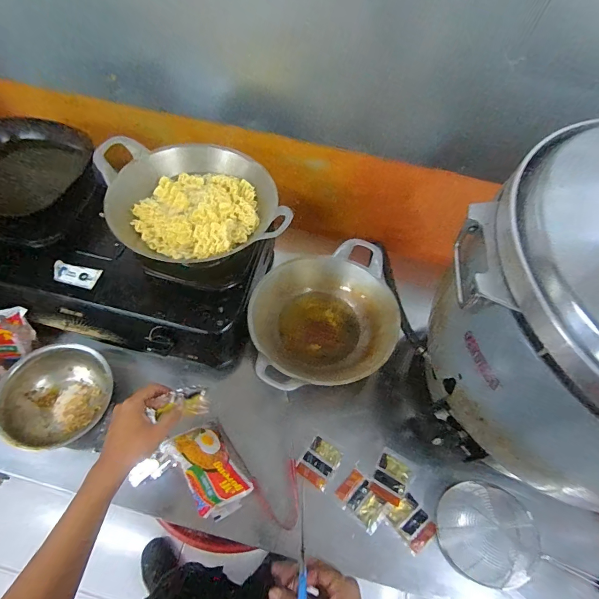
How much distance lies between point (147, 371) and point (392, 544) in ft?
1.783

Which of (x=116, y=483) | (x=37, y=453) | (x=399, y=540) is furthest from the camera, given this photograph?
(x=37, y=453)

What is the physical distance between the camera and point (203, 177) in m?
0.708

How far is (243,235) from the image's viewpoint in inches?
25.43

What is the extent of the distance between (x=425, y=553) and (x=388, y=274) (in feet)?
1.701

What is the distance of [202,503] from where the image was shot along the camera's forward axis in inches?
20.87

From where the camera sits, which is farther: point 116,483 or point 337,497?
point 337,497

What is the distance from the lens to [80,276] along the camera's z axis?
65.6cm

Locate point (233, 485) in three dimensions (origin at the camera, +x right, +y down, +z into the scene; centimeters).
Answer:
(-10.6, 29.7, 54.8)

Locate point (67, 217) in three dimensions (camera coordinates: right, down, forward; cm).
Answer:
(-45.3, -15.7, 70.9)

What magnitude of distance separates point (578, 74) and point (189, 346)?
79.0cm

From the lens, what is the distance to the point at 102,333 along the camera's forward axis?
2.189ft

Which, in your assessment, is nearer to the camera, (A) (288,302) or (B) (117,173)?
(B) (117,173)

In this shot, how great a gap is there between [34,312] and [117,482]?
1.319ft

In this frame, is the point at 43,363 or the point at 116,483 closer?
the point at 116,483

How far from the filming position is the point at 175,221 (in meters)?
0.628

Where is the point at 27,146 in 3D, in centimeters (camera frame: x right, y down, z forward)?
(-55.6, -31.0, 75.7)

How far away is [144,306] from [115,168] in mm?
244

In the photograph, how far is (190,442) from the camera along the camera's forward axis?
57.8cm

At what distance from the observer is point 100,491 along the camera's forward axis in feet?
1.369

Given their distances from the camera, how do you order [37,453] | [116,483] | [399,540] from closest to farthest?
[116,483] < [399,540] < [37,453]

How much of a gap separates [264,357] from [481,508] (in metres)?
0.425

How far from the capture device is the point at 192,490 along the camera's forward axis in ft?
1.768
